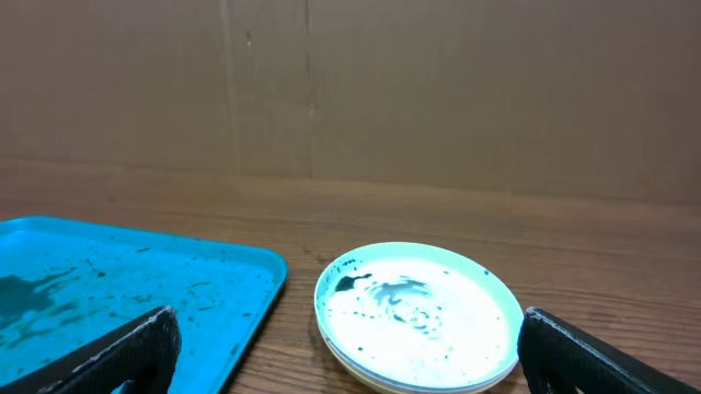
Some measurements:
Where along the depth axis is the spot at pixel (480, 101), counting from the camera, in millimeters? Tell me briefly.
542 mm, roughly.

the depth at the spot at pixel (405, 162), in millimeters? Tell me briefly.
Close to 601 mm.

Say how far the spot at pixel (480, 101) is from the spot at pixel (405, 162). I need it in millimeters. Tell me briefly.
Around 149 mm, point to point.

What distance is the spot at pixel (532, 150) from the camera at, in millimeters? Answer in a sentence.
It's about 558 mm away.

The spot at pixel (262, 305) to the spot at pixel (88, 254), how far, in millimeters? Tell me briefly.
roughly 245 mm

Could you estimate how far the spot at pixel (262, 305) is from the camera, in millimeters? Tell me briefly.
Roughly 338 mm.

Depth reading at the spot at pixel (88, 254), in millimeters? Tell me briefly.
420 mm, roughly.

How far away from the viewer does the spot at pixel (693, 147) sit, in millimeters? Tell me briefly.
517 mm or so.

